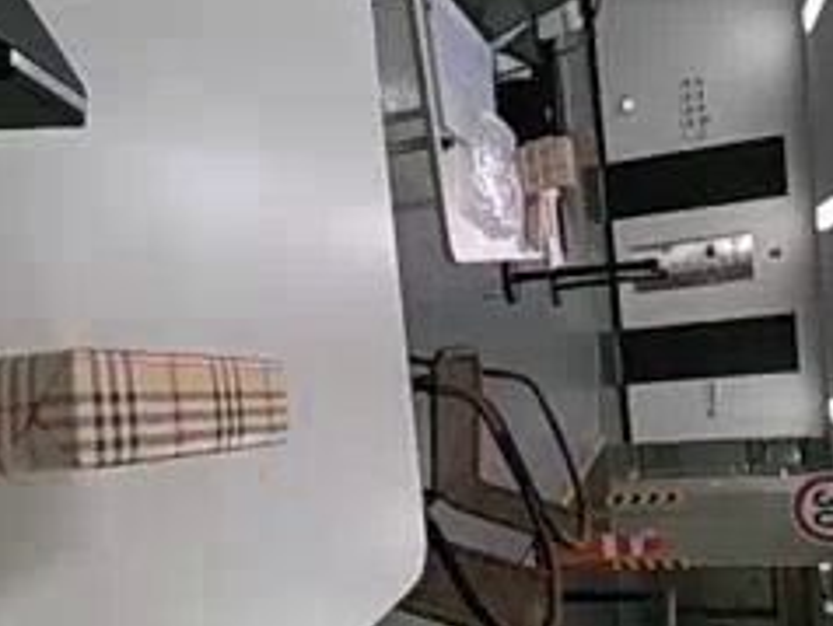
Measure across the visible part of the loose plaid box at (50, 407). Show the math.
True size ≈ 2.9 cm
Opposite edges: (45, 355), (58, 469)
Size in the image = sqrt((58 - 45)^2 + (469 - 355)^2) = 115 px
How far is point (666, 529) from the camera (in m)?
7.972
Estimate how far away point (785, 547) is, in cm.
768.2
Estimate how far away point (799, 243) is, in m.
9.385
